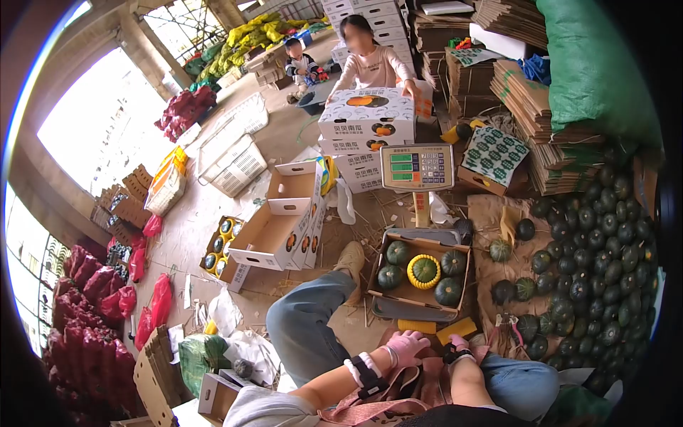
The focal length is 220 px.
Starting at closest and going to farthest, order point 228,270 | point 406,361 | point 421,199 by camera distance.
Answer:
point 406,361 < point 421,199 < point 228,270

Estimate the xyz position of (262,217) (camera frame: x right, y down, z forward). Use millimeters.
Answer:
(-374, 4, 1050)

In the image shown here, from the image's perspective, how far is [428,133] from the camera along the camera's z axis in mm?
1065

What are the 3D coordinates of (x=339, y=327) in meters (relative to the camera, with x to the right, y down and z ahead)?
(0.009, 0.432, 0.773)

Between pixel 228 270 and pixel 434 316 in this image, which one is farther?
pixel 228 270

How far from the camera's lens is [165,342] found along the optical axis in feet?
3.023

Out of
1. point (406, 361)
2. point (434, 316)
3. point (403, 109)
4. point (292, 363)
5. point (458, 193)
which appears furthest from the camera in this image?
point (458, 193)

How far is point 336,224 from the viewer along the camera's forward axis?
1041 millimetres

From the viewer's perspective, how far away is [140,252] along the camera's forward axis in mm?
1654

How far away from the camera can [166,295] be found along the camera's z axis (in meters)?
1.161

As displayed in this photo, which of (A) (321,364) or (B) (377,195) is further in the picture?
(B) (377,195)

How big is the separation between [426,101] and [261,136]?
154.5cm

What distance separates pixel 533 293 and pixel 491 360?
352 millimetres

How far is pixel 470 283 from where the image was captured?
0.682 meters

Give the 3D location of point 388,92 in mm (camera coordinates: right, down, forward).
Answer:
(201, -486, 739)

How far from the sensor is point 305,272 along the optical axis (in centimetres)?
97.1

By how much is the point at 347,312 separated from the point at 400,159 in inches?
23.52

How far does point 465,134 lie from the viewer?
31.93 inches

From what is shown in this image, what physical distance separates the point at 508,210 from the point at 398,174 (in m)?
0.518

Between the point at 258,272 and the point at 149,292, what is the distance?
1.344 metres

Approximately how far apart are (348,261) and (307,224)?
0.793 feet

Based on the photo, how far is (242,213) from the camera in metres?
1.374

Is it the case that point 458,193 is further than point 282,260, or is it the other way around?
point 458,193
